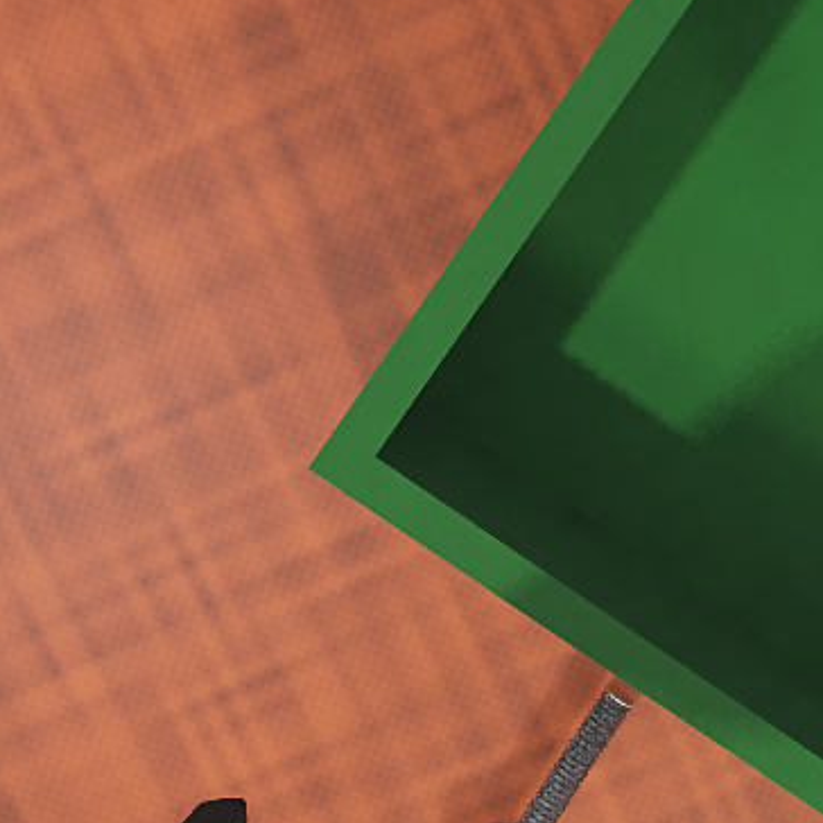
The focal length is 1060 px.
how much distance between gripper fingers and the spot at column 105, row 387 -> approx. 5 in
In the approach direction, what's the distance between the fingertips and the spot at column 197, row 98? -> approx. 3 in
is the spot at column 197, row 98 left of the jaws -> yes
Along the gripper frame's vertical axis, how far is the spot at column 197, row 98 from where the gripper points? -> 3 in up
